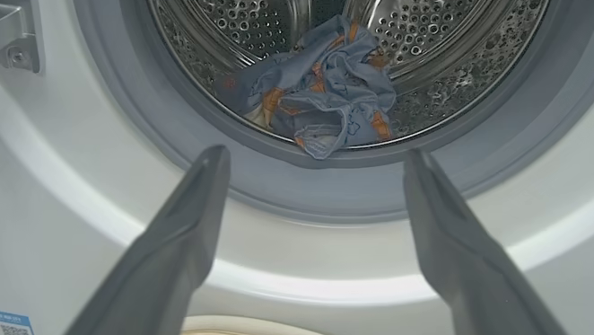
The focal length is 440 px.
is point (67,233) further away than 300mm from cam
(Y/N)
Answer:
Y
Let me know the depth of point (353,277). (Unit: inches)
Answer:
16.2in
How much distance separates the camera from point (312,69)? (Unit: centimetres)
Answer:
47.3cm
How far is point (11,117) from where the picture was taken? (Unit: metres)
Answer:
0.314m
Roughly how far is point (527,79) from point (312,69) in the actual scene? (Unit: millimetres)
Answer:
228mm
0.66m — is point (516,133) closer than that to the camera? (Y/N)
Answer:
Y
